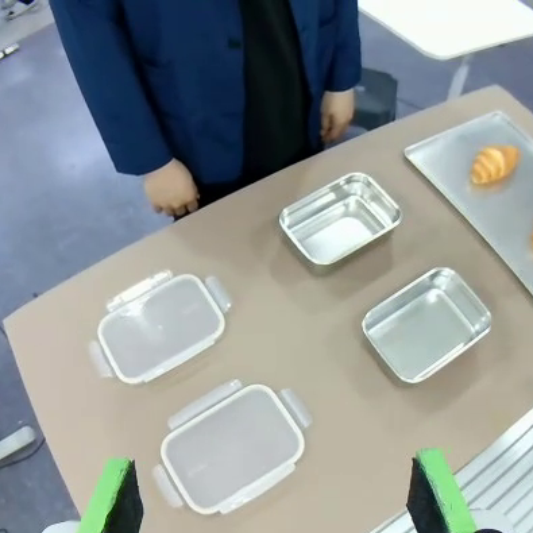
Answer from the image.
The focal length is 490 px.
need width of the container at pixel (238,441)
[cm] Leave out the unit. 16.2
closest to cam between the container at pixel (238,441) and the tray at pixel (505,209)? container
